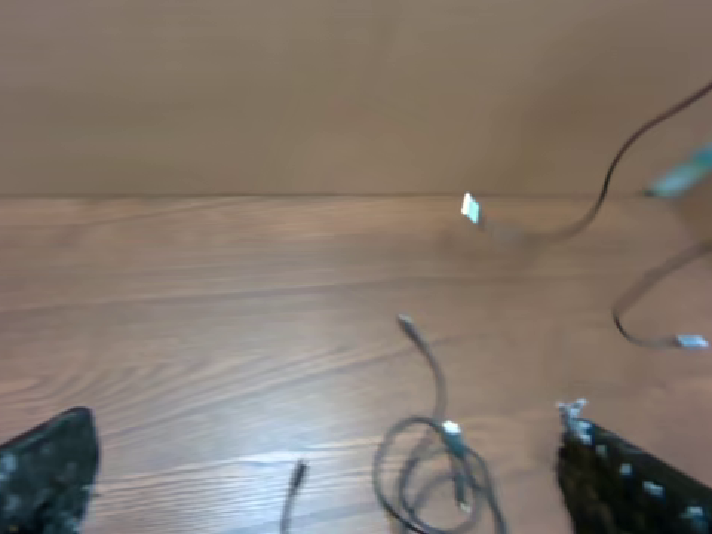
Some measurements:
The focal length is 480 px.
depth of the point at x=51, y=467: 0.078 meters
depth of the point at x=310, y=76: 0.576 meters
depth of the point at x=693, y=319: 0.875 meters
